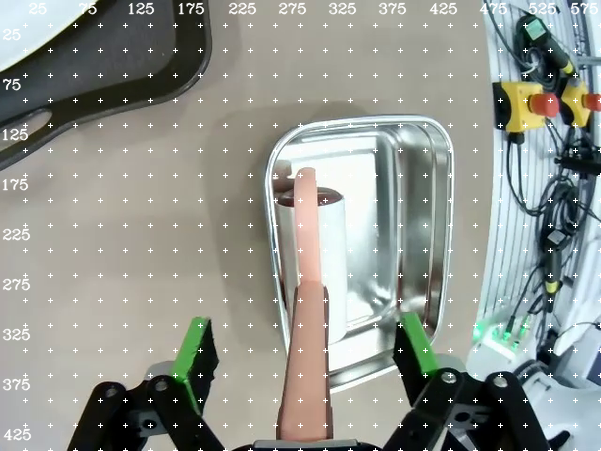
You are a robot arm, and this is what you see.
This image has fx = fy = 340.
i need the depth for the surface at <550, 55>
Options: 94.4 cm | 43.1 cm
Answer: 43.1 cm
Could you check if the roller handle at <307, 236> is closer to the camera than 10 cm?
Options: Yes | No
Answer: No
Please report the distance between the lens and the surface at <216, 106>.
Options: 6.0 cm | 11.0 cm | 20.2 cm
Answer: 20.2 cm
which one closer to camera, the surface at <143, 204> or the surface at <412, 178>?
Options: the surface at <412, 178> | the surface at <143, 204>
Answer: the surface at <143, 204>
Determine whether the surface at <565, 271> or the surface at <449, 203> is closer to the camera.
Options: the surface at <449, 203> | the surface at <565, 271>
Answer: the surface at <449, 203>
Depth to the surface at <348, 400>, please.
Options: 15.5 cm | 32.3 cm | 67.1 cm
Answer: 32.3 cm
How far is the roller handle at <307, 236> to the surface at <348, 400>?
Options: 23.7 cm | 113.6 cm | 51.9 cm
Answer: 23.7 cm
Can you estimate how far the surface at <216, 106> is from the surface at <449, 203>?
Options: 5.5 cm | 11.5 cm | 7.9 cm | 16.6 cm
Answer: 16.6 cm
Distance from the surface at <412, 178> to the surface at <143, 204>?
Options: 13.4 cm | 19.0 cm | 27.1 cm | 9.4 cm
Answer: 19.0 cm
